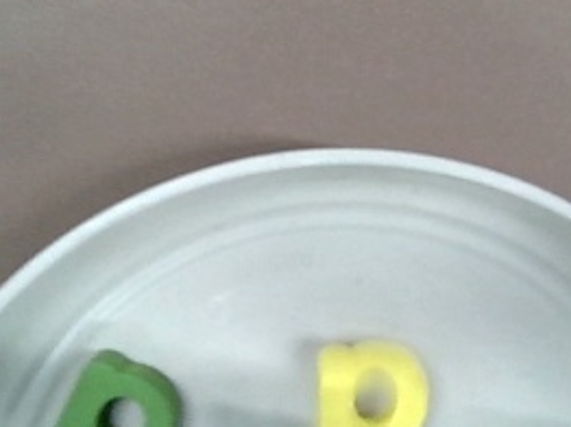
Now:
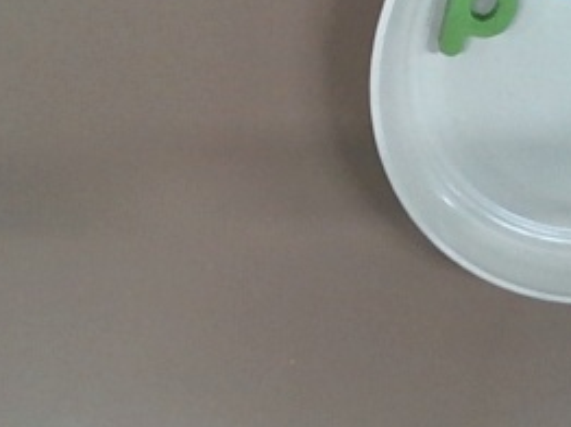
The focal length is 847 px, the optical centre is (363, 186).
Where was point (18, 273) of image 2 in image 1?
out of view
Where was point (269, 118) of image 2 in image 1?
out of view
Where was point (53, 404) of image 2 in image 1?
out of view
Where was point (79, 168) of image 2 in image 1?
out of view
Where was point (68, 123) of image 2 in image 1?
out of view
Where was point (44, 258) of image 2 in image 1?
out of view
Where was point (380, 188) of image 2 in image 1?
out of view
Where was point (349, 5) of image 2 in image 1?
out of view
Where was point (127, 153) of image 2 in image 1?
out of view
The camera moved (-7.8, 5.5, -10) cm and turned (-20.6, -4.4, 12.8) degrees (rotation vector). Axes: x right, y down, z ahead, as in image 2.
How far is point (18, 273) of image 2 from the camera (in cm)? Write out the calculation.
In image 1: out of view, so can't triangulate
Depth by eye: about 35.9 cm
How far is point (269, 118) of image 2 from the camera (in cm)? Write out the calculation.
In image 1: out of view, so can't triangulate
Depth by eye: about 33.1 cm
